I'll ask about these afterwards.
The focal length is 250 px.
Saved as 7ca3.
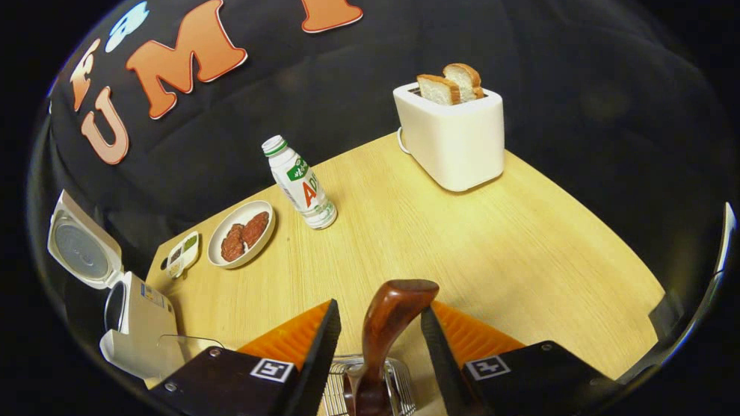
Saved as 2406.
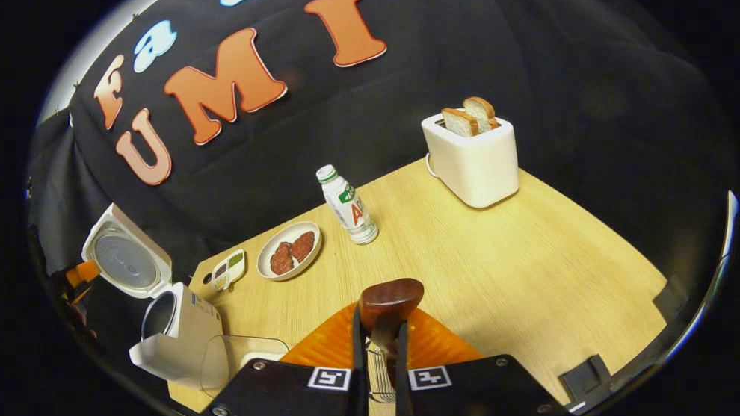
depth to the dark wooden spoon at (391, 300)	105 mm
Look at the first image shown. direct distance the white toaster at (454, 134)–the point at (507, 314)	273 mm
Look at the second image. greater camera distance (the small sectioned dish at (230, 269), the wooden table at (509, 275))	the small sectioned dish
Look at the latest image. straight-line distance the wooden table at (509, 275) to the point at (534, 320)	95 mm
